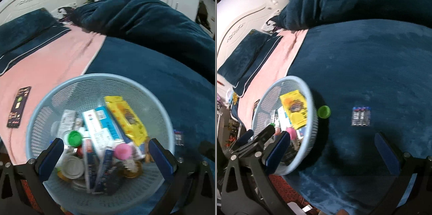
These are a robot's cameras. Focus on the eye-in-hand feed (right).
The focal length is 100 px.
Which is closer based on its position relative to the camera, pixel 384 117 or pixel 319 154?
pixel 384 117

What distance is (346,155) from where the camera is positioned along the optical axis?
190mm

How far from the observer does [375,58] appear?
0.767 ft

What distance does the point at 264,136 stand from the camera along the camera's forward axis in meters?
0.136

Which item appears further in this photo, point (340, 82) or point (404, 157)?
point (340, 82)

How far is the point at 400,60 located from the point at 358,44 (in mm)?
153

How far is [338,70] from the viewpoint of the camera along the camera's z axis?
0.280 metres

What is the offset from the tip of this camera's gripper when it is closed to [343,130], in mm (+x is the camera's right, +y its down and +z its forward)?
(31, 15, 83)

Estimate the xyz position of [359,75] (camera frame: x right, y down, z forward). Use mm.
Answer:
(90, -81, 239)

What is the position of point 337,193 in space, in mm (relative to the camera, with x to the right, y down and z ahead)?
(25, 186, 161)

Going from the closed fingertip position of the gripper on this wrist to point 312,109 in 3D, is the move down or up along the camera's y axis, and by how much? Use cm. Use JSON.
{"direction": "up", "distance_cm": 3.1}

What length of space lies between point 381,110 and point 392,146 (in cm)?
13.2

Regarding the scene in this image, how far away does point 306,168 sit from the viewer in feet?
0.715

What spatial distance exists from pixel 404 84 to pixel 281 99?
0.303m

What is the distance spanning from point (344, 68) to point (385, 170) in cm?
27.2

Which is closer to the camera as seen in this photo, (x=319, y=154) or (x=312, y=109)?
(x=312, y=109)

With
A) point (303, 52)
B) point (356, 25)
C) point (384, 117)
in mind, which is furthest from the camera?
point (303, 52)

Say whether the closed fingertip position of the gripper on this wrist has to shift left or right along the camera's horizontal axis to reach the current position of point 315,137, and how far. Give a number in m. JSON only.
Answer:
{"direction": "left", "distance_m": 0.028}

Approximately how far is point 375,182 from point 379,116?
0.454 feet

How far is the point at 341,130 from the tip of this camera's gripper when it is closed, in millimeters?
91

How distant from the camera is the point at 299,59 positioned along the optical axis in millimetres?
412

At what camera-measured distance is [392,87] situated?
18.7 cm

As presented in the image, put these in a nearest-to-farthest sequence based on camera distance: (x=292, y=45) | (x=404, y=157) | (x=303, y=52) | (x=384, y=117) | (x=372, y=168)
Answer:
1. (x=404, y=157)
2. (x=372, y=168)
3. (x=384, y=117)
4. (x=303, y=52)
5. (x=292, y=45)

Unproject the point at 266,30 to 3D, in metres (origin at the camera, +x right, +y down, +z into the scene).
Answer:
(-0.738, -0.927, 0.824)

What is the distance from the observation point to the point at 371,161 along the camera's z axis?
0.527 feet

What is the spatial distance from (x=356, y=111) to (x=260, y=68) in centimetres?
81.1

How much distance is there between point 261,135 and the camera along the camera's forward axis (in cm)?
13.4
